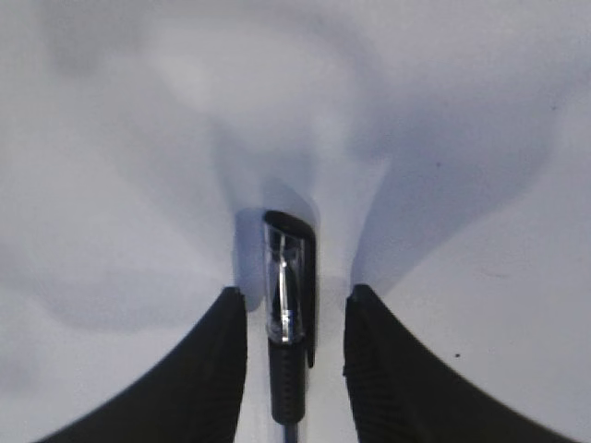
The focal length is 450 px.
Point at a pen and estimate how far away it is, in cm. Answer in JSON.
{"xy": [290, 239], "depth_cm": 11.0}
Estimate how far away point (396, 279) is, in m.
0.122
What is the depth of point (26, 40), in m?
0.099
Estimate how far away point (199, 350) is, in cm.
8.5
